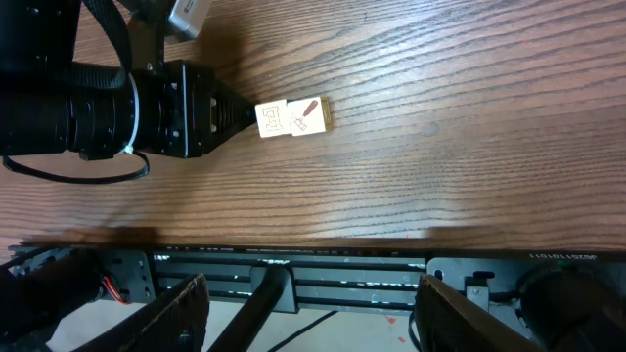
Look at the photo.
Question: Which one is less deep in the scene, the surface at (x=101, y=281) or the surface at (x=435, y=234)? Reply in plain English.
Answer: Between the surface at (x=435, y=234) and the surface at (x=101, y=281), the nearer to the camera turns out to be the surface at (x=435, y=234).

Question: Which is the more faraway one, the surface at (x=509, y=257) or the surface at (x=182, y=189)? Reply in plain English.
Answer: Between the surface at (x=509, y=257) and the surface at (x=182, y=189), the object deeper in the scene is the surface at (x=182, y=189).

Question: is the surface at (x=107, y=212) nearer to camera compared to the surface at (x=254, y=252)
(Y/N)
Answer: N

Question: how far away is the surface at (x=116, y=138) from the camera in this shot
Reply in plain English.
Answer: In this image, the depth of the surface at (x=116, y=138) is roughly 0.201 m.

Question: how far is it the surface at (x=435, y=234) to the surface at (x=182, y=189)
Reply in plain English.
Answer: The surface at (x=182, y=189) lies at a distance from the surface at (x=435, y=234) of about 0.275 m.

